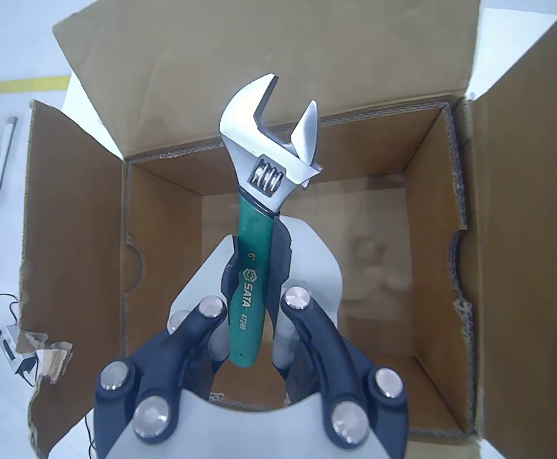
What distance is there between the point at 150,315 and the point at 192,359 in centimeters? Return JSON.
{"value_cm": 24.6}

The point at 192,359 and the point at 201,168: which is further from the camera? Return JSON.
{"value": "point at 201,168"}

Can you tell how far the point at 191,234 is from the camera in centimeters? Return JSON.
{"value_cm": 36.3}

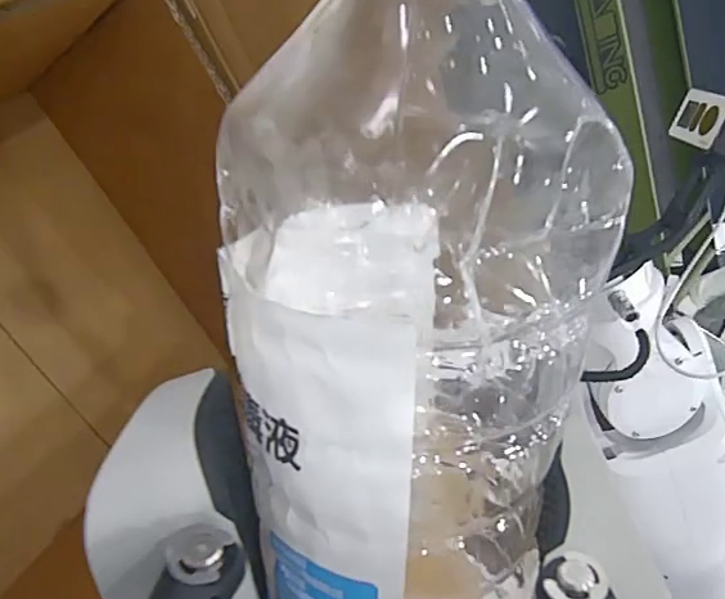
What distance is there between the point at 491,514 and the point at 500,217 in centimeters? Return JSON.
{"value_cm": 4.7}

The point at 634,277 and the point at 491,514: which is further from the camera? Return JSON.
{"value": "point at 634,277"}

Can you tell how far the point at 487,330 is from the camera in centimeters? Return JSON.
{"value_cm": 8.6}

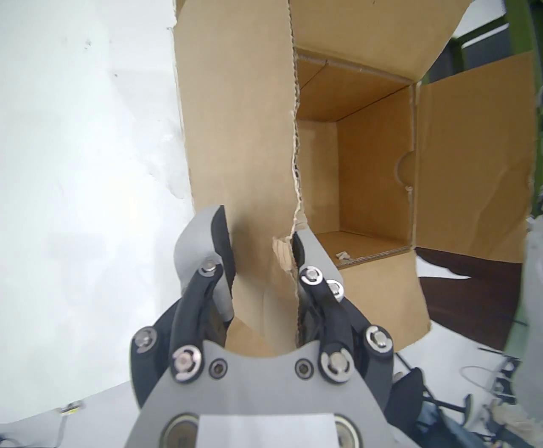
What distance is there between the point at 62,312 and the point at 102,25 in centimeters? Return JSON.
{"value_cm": 41.6}

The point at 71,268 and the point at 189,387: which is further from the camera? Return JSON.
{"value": "point at 71,268"}

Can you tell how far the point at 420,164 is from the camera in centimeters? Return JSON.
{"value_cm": 26.6}

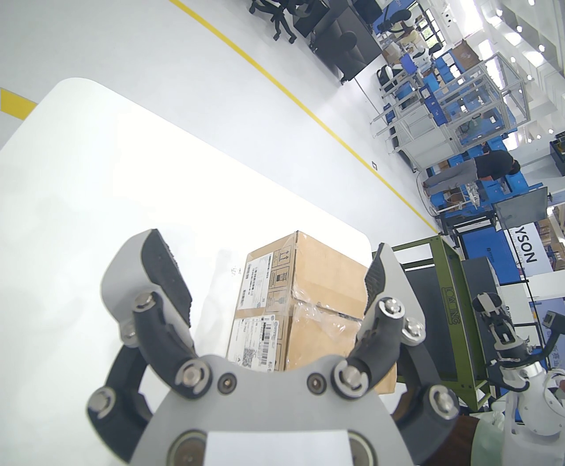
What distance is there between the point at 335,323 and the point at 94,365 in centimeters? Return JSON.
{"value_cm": 36.7}

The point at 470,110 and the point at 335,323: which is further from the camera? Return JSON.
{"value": "point at 470,110"}

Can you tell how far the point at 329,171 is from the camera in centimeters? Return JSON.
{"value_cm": 209.9}

